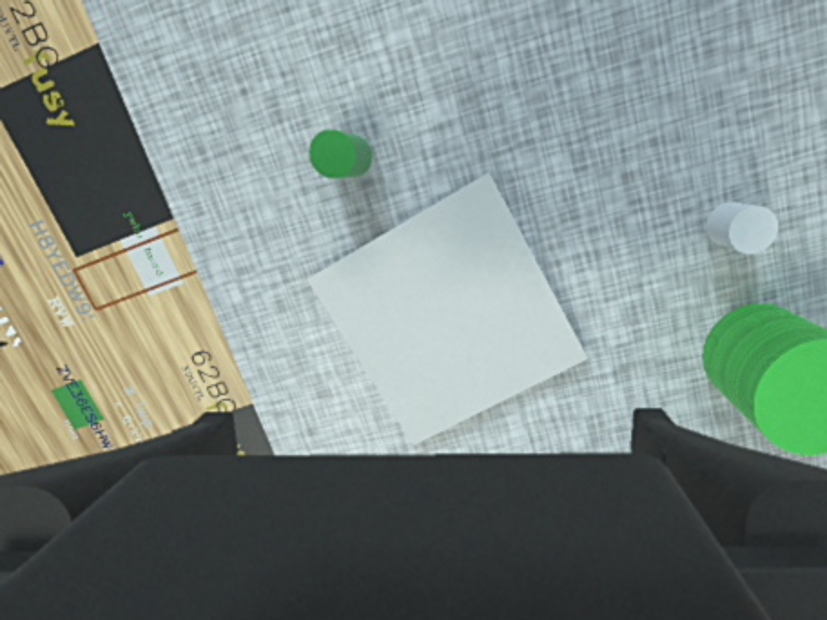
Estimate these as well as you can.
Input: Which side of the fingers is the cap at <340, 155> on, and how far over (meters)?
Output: 0.035 m left.
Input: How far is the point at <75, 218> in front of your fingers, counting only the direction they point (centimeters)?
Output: Around 10.5 cm.
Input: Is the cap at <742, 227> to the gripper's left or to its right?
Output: Right.
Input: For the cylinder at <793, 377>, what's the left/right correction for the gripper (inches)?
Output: 4.6 in right.
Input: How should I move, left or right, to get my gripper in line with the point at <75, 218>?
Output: Left.
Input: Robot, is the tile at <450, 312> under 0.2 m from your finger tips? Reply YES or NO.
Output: YES.
